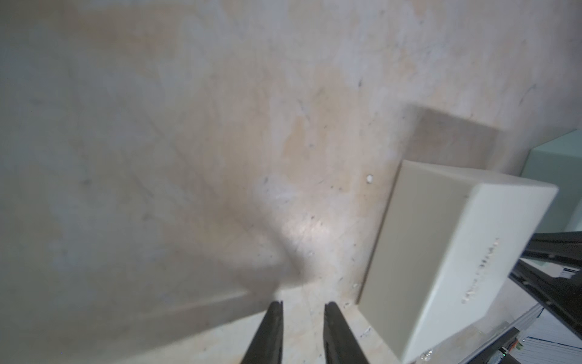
pointing at the cream-white box at column 463, row 216: required horizontal and vertical move
Reply in plain English.
6.2 cm to the right and 4.6 cm up to line up with the cream-white box at column 463, row 216.

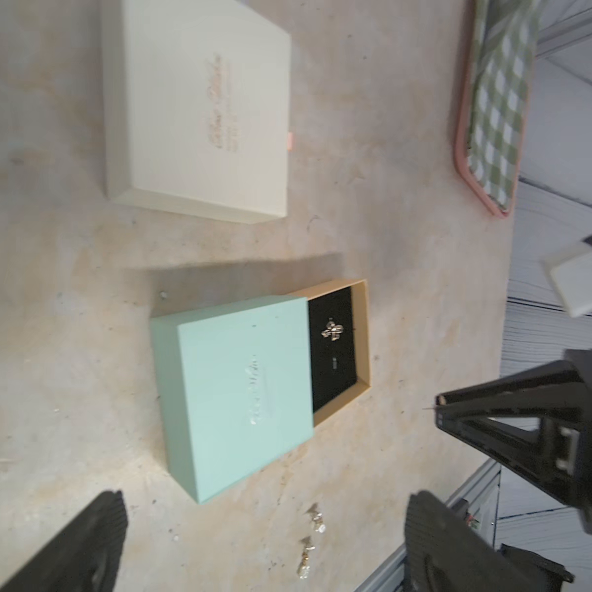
pointing at the cream-white box at column 197, row 58: required horizontal and vertical move
Reply in plain English.
2.7 cm to the left and 11.7 cm up to line up with the cream-white box at column 197, row 58.

